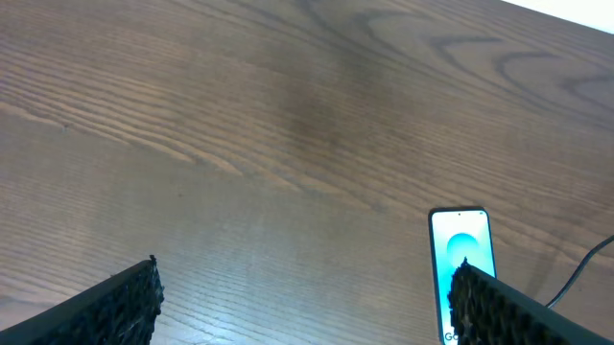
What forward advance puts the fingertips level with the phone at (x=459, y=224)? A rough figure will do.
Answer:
24 centimeters.
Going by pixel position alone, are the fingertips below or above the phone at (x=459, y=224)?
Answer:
Below.
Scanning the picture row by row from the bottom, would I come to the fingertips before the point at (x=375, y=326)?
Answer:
No.
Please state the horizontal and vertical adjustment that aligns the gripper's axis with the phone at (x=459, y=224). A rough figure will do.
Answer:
Right by 18 centimeters, down by 15 centimeters.
